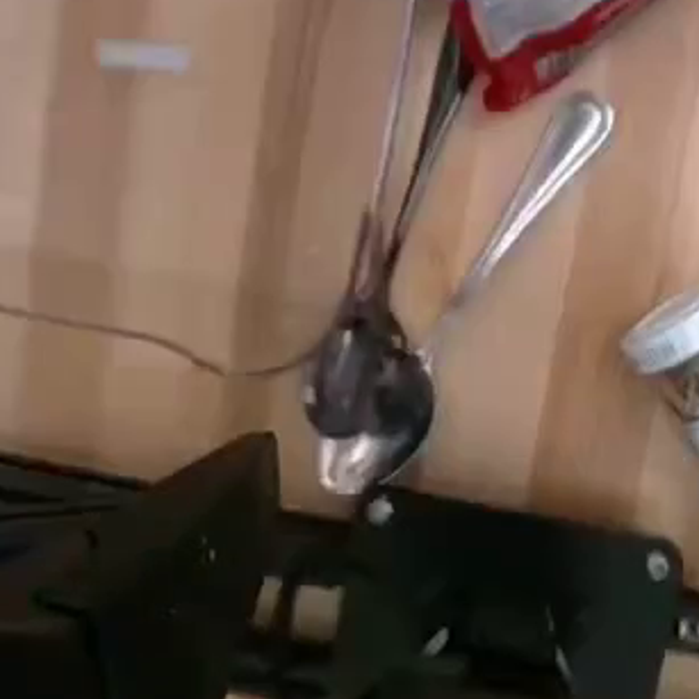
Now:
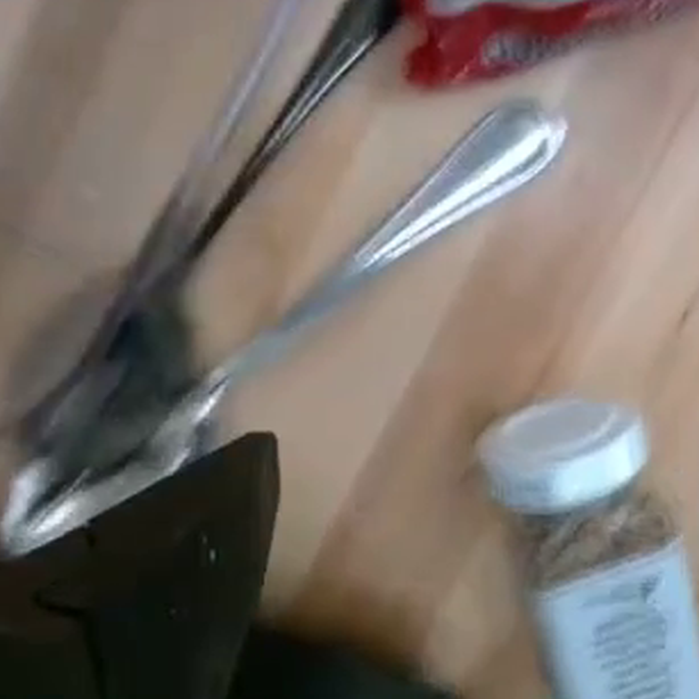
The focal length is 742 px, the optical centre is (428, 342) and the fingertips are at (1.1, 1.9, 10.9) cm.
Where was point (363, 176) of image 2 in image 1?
[482, 185]
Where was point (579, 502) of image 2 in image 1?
out of view
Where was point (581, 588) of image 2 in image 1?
out of view
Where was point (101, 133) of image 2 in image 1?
[308, 214]
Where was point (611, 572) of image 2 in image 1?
out of view
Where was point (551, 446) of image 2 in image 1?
[669, 321]
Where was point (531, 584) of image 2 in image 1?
[687, 419]
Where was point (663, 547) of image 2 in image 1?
out of view
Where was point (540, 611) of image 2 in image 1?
out of view
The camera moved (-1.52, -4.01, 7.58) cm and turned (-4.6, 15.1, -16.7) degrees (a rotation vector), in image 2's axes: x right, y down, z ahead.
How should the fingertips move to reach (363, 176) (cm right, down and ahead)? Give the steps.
Match in image 1: (482, 185)
Lens distortion: small
Corrected for the turn = (482, 185) rotated by (4.6, -15.1, 16.7) degrees = (340, 115)
Shift in y = 115 − 176 = -61 px
Pixels from centre = 115 − 342 = -227 px
Depth = (focal length × move down − pixels from centre × move ahead) ÷ shift = (742 × (-4.01) − (-227) × 7.58) ÷ (-61) = (-2975.42 − (-1720.66)) ÷ (-61) = -1254.76 ÷ (-61) = 20.6 cm
Right of the camera = (x − centre x) × depth ÷ focal length = (363 − 428) × 20.6 ÷ 742 = -1.8 cm
Down from the camera = (y − centre y) × depth ÷ focal length = (176 − 342) × 20.6 ÷ 742 = -4.6 cm
Offset = (right, down, depth) − fingertips = (-1.8, -4.6, 20.6) − (1.1, 1.9, 10.9) = (-2.9, -6.5, 9.7) cm
Is that point where the fingertips would close? no
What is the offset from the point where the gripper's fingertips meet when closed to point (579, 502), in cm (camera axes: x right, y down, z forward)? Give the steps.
Match in image 1: out of view, so can't triangulate
Depth ≈ 18.7 cm
Right of the camera = (x − centre x) × depth ÷ focal length = (579 − 428) × 18.7 ÷ 742 = 3.8 cm
Down from the camera = (y − centre y) × depth ÷ focal length = (502 − 342) × 18.7 ÷ 742 = 4.0 cm
Offset = (right, down, depth) − fingertips = (3.8, 4.0, 18.7) − (1.1, 1.9, 10.9) = (2.7, 2.1, 7.8) cm
Is that point where the fingertips would close? no
